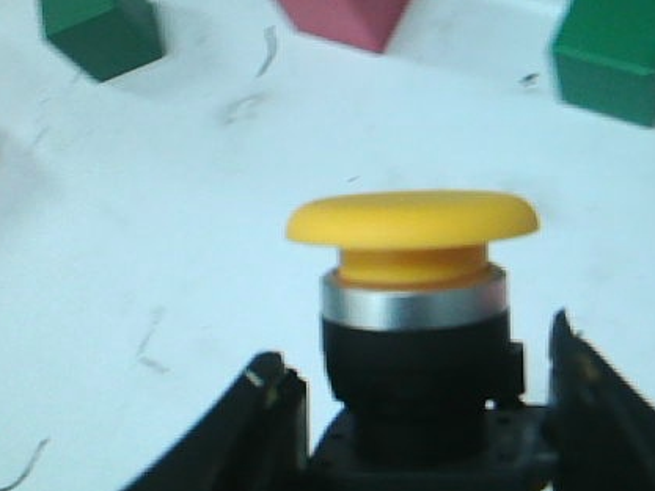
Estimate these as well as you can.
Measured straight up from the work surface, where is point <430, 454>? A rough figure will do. Relative to the work surface, the height of point <430, 454> is 0.24 m.
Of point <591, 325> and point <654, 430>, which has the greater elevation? Of point <591, 325> and point <654, 430>, point <654, 430> is higher.
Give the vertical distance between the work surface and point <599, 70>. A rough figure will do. Relative to the work surface, the height of point <599, 70> is 0.04 m.
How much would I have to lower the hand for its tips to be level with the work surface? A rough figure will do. To bring its tips level with the work surface, the hand must descend 0.23 m.
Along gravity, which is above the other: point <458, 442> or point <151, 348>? Of point <458, 442> and point <151, 348>, point <458, 442> is higher.
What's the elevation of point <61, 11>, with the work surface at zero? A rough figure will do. Point <61, 11> is 0.05 m above the work surface.
